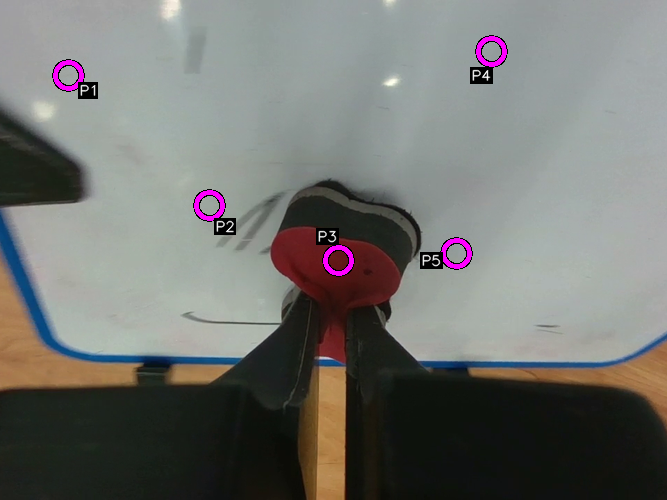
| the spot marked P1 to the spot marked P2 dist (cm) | 5.0 |
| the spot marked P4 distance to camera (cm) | 10.8 |
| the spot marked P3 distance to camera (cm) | 12.2 |
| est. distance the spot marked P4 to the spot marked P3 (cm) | 6.4 |
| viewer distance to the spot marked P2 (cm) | 13.4 |
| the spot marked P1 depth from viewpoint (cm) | 9.6 |
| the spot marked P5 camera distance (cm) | 16.2 |
